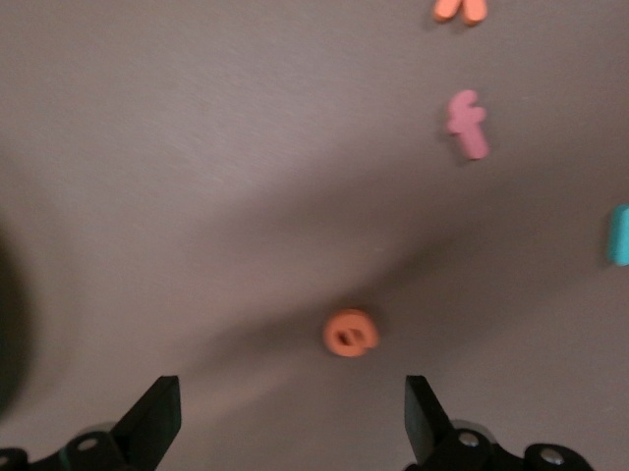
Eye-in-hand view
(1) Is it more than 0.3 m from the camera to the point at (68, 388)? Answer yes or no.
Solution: No.
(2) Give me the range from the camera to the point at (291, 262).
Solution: 20.4 cm.
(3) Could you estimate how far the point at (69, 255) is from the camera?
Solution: 20.2 cm.
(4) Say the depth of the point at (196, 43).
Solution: 18.1 cm.
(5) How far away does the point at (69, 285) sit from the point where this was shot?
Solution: 20.5 cm.
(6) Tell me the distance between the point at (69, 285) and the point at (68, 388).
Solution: 6.3 cm.
